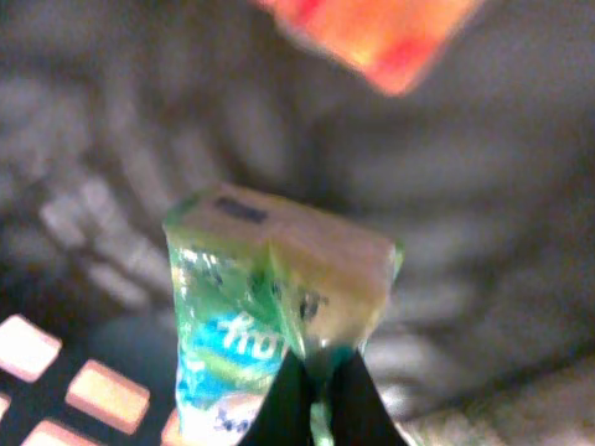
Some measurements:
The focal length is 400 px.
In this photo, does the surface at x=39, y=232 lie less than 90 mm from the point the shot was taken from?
No.

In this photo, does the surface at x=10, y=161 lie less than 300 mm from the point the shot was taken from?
Yes.

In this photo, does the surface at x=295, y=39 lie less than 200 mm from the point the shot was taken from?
Yes.

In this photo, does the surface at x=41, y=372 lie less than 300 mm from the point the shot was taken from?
Yes.

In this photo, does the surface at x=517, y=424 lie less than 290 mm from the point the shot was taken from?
Yes.

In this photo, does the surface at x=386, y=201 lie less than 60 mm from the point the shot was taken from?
No.

